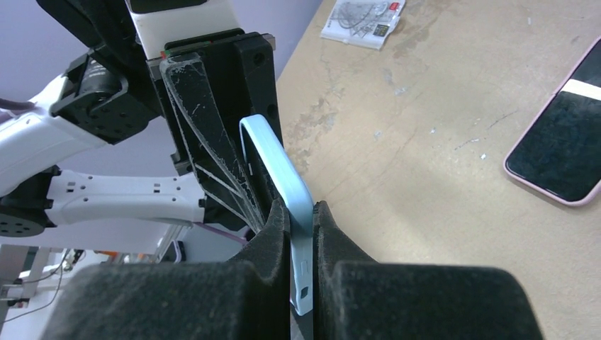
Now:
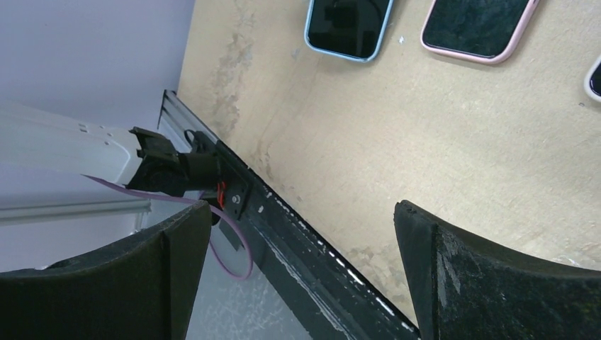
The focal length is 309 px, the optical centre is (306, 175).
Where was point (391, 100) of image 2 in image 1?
[463, 204]
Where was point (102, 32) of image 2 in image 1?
hidden
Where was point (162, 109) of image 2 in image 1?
hidden
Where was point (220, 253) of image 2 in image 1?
hidden
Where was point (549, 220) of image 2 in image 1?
out of view
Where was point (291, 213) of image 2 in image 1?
hidden
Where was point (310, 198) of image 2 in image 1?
hidden
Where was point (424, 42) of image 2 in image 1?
[506, 166]
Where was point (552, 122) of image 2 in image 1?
out of view
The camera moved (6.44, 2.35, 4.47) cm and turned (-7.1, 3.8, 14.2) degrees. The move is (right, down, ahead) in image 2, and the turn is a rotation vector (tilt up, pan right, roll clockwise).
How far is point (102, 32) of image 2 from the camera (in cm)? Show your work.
Same point in image 1: hidden, so can't triangulate
Depth ~ 56.7 cm
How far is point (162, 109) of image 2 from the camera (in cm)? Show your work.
Same point in image 1: hidden, so can't triangulate
Depth ~ 71.0 cm
